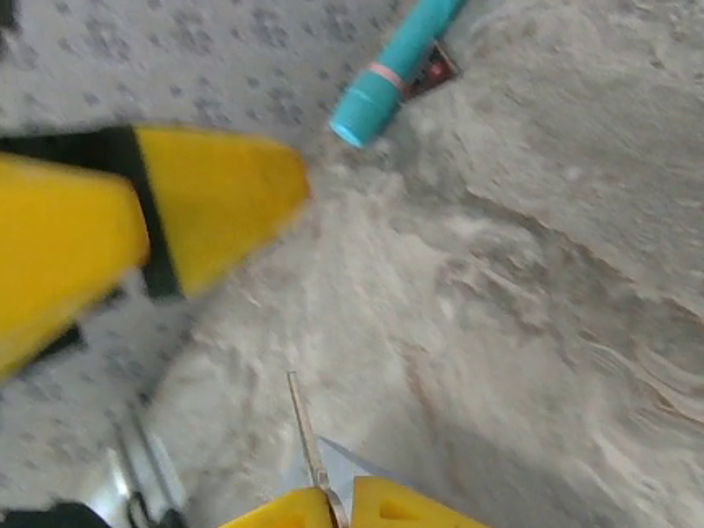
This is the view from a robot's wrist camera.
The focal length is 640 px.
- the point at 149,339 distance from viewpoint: 691 mm
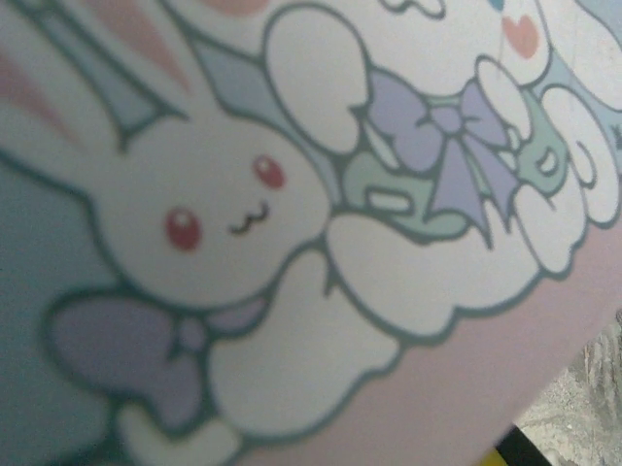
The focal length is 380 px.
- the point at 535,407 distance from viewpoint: 164 mm
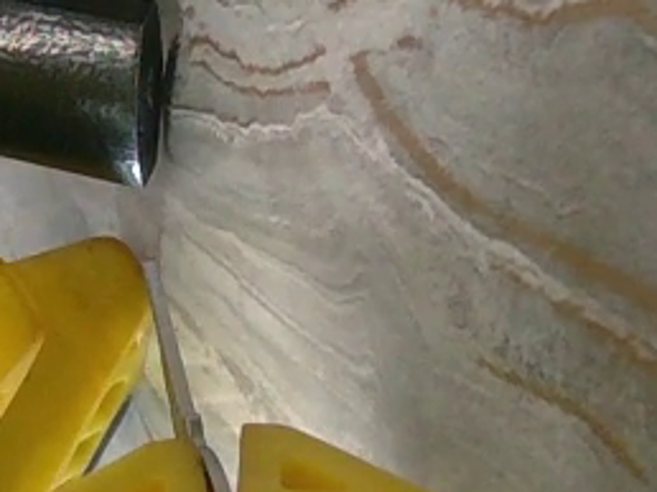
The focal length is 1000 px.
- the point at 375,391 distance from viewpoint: 104 mm
